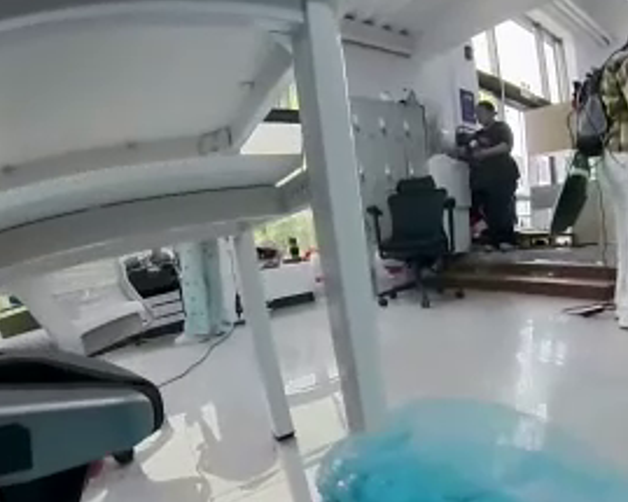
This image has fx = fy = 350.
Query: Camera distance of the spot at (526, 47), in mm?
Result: 5658 mm
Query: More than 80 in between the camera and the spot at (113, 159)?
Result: no
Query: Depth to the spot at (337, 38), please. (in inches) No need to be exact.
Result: 16 in
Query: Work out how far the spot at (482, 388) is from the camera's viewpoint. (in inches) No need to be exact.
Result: 37 in
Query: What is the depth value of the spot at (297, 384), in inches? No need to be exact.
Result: 52 in
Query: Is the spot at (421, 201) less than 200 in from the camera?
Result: yes
